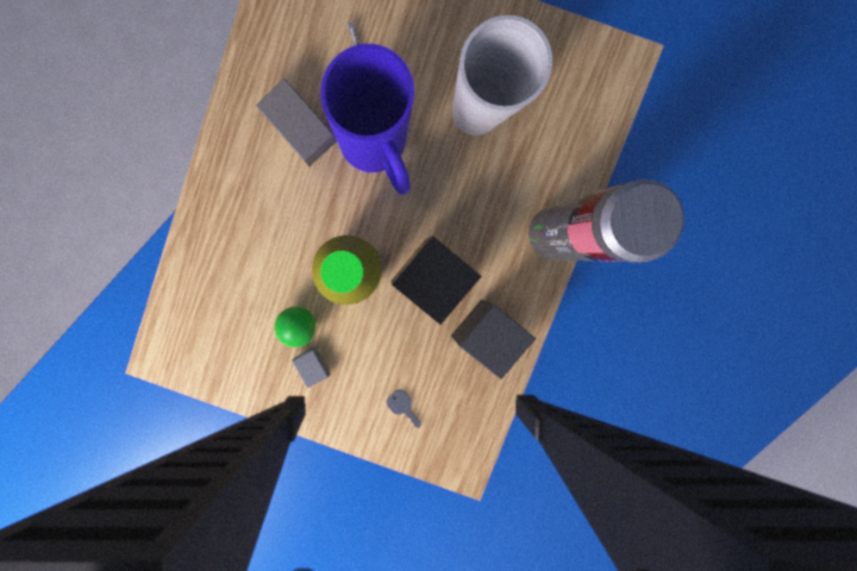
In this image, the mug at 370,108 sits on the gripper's left.
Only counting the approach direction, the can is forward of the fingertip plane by 5 inches.
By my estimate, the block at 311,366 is 15 inches from the camera.
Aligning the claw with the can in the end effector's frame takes 5 inches to the right and 2 inches up.
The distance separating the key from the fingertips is 11 inches.
